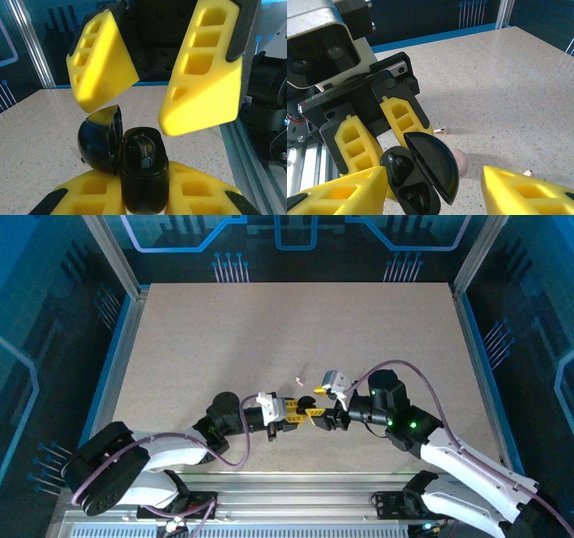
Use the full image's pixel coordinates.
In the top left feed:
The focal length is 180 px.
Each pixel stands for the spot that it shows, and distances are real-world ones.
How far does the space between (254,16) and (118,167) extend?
79mm

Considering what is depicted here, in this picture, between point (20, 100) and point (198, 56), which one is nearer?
point (198, 56)

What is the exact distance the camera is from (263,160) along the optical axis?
29.6 cm

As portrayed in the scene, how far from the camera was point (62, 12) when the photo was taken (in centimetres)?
64.0

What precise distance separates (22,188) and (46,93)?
48.6 centimetres

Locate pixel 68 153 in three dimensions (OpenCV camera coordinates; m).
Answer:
(-0.165, 0.102, 0.379)

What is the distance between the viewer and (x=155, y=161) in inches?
2.72

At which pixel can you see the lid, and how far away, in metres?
[100,138], 0.063 metres

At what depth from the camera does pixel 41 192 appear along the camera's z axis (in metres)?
0.301

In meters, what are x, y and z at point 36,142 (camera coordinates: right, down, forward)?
(-0.263, 0.087, 0.427)

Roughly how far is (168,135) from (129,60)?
2.98 inches

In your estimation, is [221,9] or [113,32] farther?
[113,32]

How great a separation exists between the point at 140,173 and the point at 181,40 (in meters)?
0.102

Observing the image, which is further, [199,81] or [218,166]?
[218,166]

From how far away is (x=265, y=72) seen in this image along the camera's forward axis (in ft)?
0.964

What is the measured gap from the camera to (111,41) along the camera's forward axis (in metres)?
0.112

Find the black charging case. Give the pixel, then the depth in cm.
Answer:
(143, 168), 6.5 cm

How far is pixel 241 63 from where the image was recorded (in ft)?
0.203

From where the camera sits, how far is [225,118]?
79 millimetres
